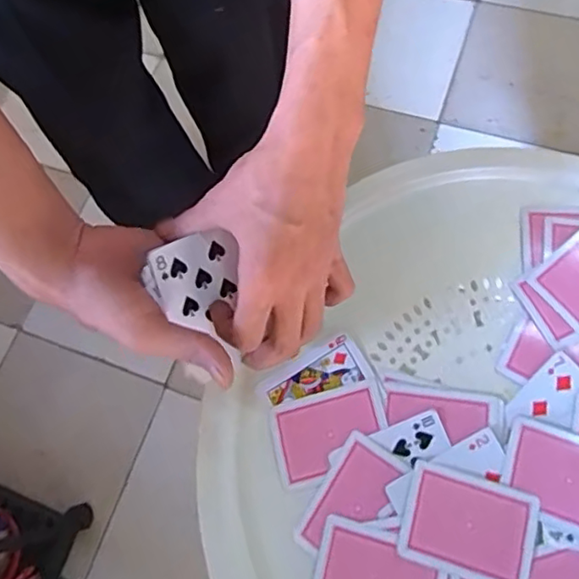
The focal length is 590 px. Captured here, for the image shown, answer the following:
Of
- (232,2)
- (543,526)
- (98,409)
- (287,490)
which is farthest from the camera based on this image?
(98,409)

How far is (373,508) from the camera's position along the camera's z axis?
17.33 inches

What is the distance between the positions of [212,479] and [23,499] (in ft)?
2.016

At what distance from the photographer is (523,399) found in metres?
0.441

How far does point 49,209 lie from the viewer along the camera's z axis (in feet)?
1.222

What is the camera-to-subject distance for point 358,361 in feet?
1.546

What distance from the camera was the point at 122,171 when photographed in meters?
0.633

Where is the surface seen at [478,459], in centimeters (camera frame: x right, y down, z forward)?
(13.5, 11.7, 43.4)

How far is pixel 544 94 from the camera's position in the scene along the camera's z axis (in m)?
1.021

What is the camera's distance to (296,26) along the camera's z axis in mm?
311

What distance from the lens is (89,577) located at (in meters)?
0.954

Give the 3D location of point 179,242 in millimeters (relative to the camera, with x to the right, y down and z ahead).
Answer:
(-70, -32, 385)

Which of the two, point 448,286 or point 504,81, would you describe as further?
point 504,81

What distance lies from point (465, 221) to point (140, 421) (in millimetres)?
700

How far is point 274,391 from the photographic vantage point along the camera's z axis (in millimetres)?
477

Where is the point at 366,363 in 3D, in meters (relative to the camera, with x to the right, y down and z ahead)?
(0.061, 0.054, 0.470)

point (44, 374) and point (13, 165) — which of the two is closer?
point (13, 165)

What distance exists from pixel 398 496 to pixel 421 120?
778mm

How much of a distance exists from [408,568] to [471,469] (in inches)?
3.01

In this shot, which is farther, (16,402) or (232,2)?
(16,402)

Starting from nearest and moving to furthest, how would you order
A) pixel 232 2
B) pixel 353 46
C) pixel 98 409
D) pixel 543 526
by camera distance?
1. pixel 353 46
2. pixel 543 526
3. pixel 232 2
4. pixel 98 409

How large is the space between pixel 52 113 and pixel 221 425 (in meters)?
0.315

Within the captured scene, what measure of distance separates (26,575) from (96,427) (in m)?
0.208
